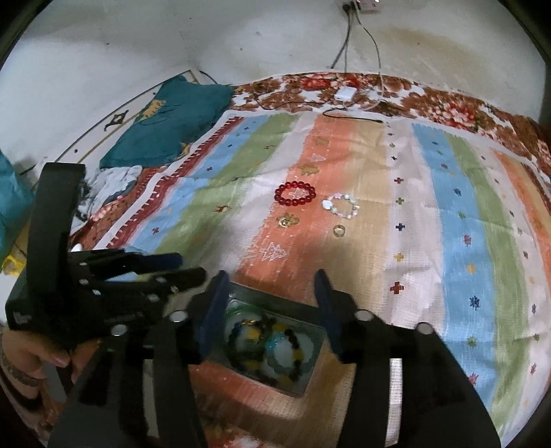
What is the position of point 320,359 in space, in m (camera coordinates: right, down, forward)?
(0.053, 0.154, 0.206)

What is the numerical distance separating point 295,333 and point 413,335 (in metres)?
0.192

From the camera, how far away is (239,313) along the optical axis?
26.2 cm

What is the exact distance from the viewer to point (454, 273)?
8.92 inches

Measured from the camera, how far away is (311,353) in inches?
8.32

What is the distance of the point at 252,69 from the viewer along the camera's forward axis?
910 millimetres

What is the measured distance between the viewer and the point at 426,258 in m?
0.256

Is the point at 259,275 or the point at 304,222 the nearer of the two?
the point at 259,275

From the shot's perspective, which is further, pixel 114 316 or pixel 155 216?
pixel 155 216

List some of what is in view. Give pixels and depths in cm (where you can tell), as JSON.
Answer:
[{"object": "brown floral blanket", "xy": [430, 100], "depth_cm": 56.4}, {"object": "small gold ring", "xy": [339, 230]}, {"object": "striped woven cloth", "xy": [447, 214], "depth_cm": 29.0}, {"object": "red round-bead bracelet", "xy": [295, 194]}, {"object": "teal cushion", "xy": [168, 134], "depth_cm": 62.0}, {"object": "shallow rectangular metal tin", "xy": [286, 357], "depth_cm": 21.5}]

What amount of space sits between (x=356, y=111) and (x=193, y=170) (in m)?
0.569

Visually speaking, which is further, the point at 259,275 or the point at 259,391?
the point at 259,275

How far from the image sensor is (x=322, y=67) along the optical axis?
79.2 cm

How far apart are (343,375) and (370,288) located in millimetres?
121

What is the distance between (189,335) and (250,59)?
1.221 meters

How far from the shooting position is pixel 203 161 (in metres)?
0.578

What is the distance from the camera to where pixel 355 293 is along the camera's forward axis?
10.06 inches

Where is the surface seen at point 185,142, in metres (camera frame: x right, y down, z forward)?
(-0.304, -0.284, 0.638)
